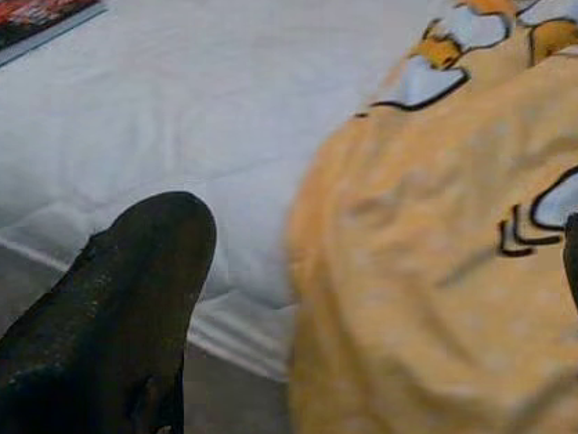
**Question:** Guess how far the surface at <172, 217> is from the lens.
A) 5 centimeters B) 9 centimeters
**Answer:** B)

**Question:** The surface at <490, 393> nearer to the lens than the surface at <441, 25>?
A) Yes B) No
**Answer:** A)

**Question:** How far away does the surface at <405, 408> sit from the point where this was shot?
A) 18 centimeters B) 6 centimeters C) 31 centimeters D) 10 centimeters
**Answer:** C)

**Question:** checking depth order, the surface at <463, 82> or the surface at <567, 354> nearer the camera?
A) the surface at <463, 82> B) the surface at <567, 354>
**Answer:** B)

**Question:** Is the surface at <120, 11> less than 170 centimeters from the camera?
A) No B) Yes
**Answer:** B)

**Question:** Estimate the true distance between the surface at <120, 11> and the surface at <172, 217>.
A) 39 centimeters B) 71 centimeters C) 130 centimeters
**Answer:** B)

